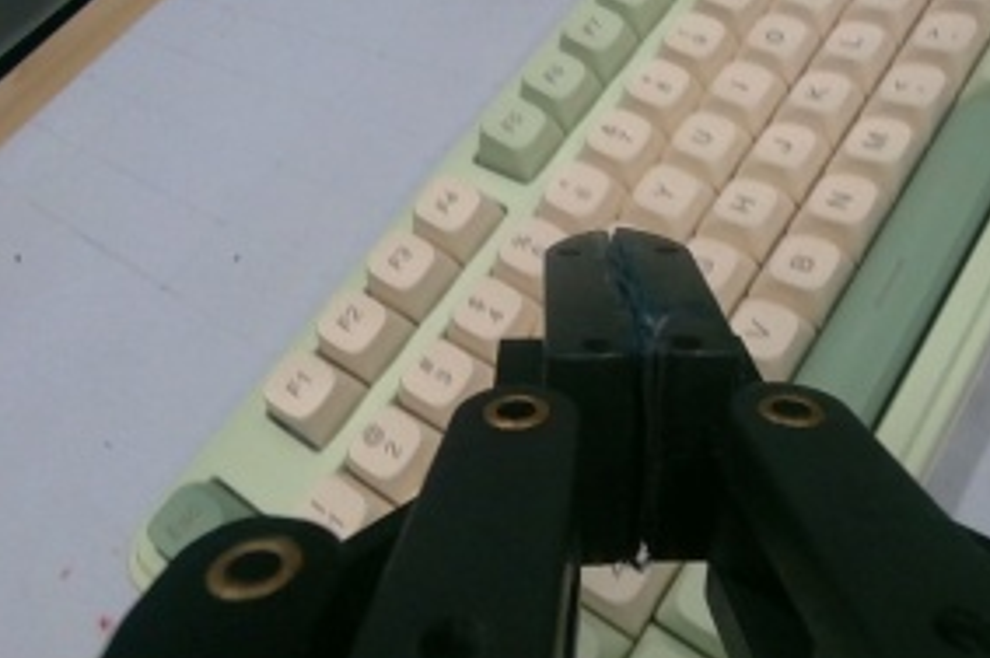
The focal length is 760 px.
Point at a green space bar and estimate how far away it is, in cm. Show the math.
Position in the image: (876, 327)
Edges: (882, 230), (956, 270)
Span in pixels = √((956 − 882)² + (270 − 230)²) = 84 px
Actual span ≈ 1.7 cm
Distance = focal length × actual span ÷ span in pixels = 760 × 1.7 ÷ 84 = 15.4 cm
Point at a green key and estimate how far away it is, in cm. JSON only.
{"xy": [201, 505], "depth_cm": 16.4}
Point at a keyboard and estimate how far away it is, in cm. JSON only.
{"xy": [809, 99], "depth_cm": 18.6}
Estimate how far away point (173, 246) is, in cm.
27.2
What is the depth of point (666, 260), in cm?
10.7
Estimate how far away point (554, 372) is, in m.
0.09
